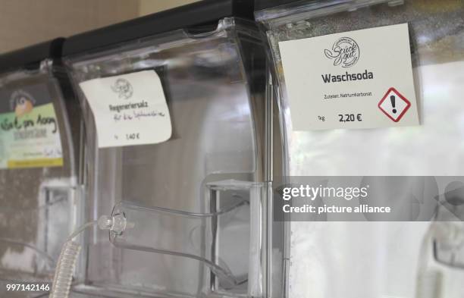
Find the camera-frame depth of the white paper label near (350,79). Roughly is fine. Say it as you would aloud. fifty-seven centimetres
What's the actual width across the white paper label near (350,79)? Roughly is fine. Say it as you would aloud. nine centimetres
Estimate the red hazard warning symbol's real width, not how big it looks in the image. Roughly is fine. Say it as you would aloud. two centimetres
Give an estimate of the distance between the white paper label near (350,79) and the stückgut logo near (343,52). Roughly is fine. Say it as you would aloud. two centimetres
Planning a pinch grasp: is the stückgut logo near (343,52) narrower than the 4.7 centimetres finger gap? yes
